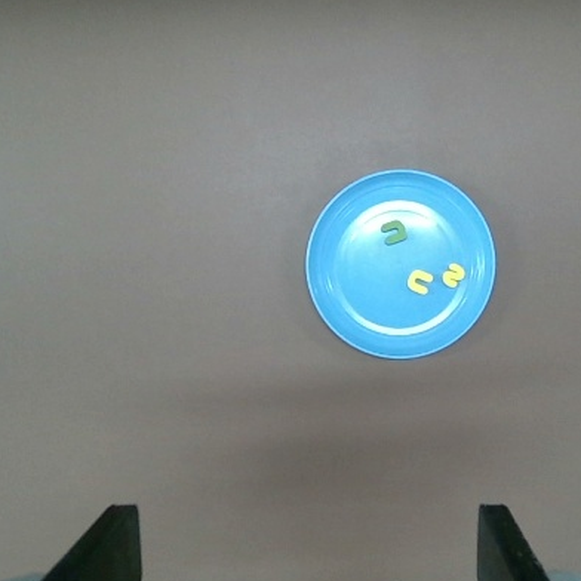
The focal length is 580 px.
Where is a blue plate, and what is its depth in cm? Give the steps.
Location: (399, 255)
Endpoints: (306, 264), (494, 264)
Apparent size = 494 - 306 = 188 px
Physical size ≈ 19.7 cm
Depth = focal length * physical size / apparent size = 580 * 19.7 / 188 = 60.8 cm
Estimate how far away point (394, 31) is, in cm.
60.4
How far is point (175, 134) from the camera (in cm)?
61.5
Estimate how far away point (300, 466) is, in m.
0.643
